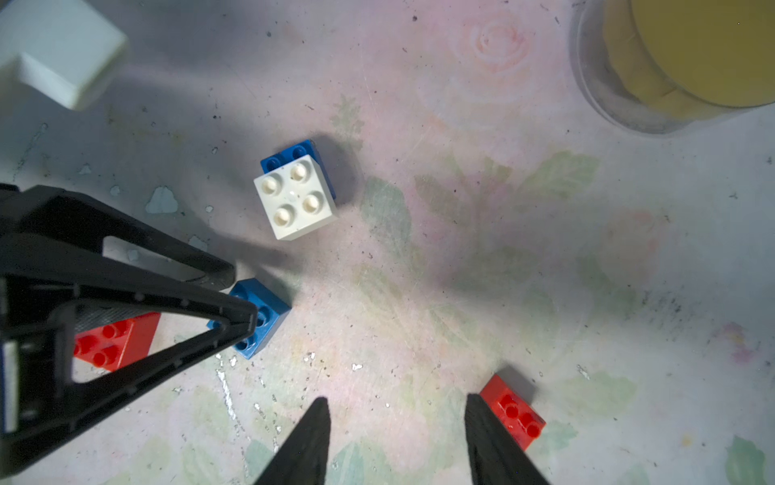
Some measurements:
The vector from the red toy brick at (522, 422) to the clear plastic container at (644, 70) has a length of 19.2 cm.
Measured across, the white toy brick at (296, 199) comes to 3.5 cm.
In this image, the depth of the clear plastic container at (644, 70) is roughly 14.2 cm.
